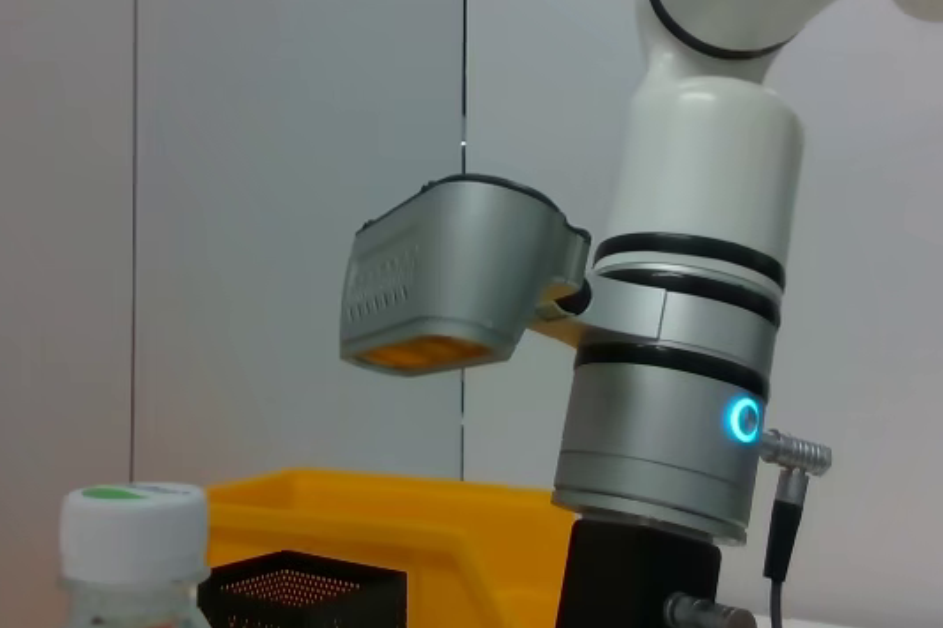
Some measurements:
Does the bottle cap measure wider than 60 mm across?
=> no
Say which is more distant from the camera: the yellow bin or the bottle cap. Tell me briefly.
=> The yellow bin is further away.
I want to know how far the yellow bin near (490, 597) is from the bottle cap near (137, 535). Measure in mm. Tell me briefly.
=> Close to 294 mm.
